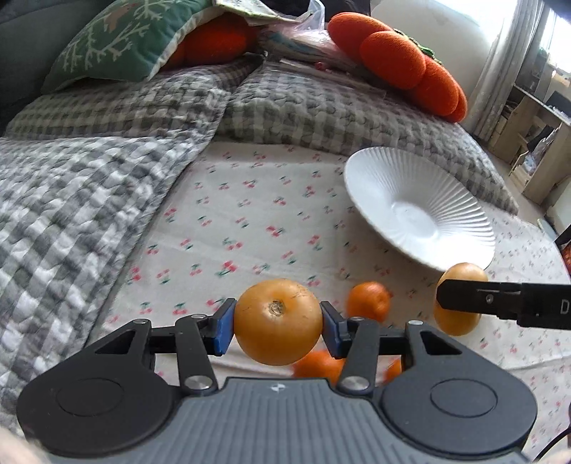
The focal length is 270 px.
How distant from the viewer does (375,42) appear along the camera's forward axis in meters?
0.349

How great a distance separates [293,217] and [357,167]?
0.102 meters

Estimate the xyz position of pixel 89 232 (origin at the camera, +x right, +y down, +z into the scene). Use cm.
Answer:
(-15.9, -1.1, 18.6)

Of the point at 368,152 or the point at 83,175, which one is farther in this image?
the point at 368,152

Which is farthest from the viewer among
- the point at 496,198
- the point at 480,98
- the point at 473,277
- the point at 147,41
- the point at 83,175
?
the point at 480,98

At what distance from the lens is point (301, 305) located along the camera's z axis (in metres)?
0.129

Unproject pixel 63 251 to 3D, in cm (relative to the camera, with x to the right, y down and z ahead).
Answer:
(-17.2, 0.5, 16.4)

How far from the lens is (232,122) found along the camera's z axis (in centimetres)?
34.8

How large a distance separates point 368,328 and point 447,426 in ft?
0.177

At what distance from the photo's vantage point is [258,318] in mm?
125

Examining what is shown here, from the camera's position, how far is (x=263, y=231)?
0.268 m

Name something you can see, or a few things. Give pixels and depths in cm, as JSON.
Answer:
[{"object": "smooth round orange fruit", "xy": [277, 322], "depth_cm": 12.3}, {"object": "plate", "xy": [446, 200], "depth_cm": 31.5}]

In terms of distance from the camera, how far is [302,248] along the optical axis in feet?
0.853

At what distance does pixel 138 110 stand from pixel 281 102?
20.8 cm

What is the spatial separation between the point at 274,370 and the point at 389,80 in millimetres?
498

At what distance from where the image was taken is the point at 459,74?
1.528 m

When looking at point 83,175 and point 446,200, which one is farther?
point 446,200

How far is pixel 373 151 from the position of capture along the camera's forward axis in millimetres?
325
